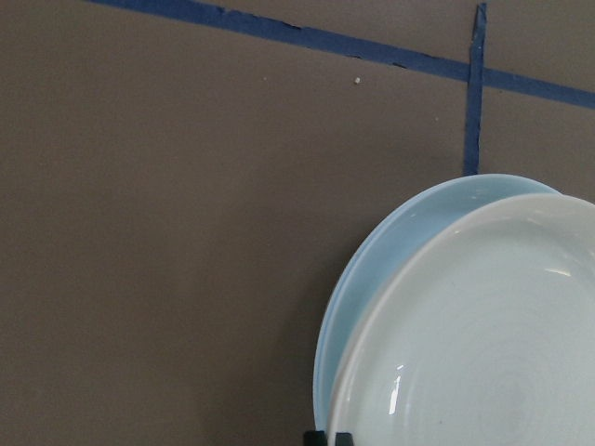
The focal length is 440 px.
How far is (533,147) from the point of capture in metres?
0.24

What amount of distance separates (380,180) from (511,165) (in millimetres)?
79

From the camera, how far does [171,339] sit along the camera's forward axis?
0.577 feet

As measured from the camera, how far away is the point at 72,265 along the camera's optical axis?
0.546 feet

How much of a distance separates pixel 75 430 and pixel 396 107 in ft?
0.63

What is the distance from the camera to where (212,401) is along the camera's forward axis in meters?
0.18

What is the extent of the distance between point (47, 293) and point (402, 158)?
0.524 feet

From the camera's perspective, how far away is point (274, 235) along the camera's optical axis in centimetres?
18.8

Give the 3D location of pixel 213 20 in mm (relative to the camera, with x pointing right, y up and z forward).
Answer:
(-35, 88, 182)

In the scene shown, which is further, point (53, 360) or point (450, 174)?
point (450, 174)

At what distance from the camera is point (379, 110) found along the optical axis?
0.20 meters

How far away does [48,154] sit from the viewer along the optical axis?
16.5 cm

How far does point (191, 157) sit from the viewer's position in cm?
18.0

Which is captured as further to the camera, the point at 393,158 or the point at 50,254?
the point at 393,158

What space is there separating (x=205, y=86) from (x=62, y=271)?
0.09 m

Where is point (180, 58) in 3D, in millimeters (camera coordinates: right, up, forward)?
(-48, 71, 179)

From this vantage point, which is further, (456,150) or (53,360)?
(456,150)
